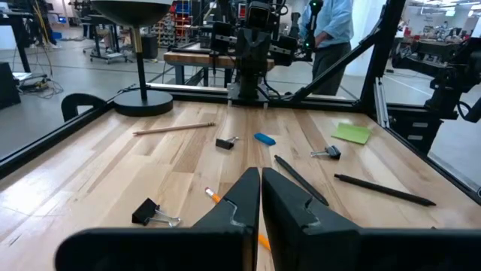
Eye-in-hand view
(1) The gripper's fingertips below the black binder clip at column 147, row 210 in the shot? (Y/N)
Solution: N.
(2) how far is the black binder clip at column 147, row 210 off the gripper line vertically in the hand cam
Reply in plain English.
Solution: 13.9 cm down relative to the gripper axis.
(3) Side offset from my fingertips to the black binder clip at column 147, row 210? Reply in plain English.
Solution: Roughly 13.2 cm left for the black binder clip at column 147, row 210.
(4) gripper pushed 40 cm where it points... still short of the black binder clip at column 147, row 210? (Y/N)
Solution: N.
